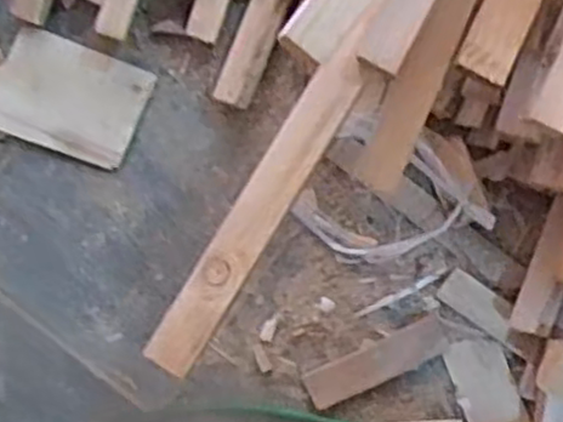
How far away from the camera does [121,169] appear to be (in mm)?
853

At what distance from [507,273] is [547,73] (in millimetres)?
232

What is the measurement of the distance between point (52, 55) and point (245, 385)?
39.9 cm

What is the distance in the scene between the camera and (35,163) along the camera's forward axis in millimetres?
866

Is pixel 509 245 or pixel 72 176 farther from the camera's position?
pixel 72 176

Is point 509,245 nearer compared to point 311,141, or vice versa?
point 311,141

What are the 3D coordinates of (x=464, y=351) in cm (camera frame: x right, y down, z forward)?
(17.8, 13.7, 79.7)

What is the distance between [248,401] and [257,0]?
405mm

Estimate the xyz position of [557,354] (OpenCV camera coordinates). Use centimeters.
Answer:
(23.8, 12.4, 70.4)

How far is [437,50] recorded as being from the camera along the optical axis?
66.7 cm

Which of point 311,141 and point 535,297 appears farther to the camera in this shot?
point 535,297

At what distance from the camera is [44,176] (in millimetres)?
863

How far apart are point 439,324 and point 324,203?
0.541 feet

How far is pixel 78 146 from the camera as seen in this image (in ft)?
2.821

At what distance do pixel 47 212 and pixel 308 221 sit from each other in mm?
275

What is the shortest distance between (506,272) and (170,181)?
1.147 ft

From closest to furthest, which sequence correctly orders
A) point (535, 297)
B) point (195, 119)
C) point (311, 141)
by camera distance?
point (311, 141), point (535, 297), point (195, 119)

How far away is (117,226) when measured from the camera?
85.5cm

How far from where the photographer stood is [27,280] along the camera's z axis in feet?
2.816

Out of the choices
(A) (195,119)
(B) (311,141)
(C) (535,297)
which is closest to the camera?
(B) (311,141)

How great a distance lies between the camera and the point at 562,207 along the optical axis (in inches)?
29.19

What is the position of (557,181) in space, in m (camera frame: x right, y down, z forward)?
(0.234, -0.025, 0.693)

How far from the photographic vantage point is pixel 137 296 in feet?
2.799
